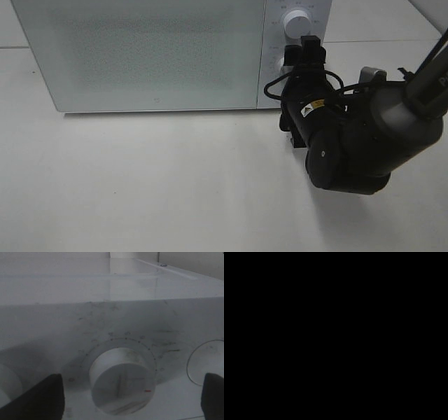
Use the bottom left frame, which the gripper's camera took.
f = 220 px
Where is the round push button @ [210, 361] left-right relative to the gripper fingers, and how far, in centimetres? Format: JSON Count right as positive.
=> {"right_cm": 5.3}
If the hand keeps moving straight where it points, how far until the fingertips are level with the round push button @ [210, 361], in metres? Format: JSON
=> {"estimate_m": 0.027}
